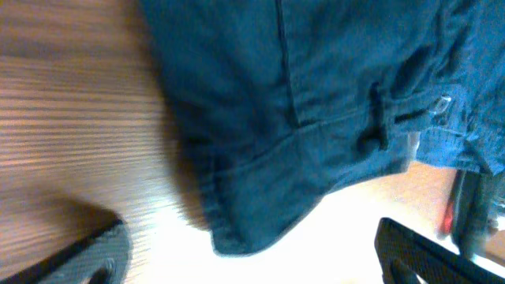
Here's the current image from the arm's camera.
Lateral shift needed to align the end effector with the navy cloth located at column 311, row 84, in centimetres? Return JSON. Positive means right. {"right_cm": 3.1}
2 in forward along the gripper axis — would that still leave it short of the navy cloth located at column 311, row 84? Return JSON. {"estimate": true}
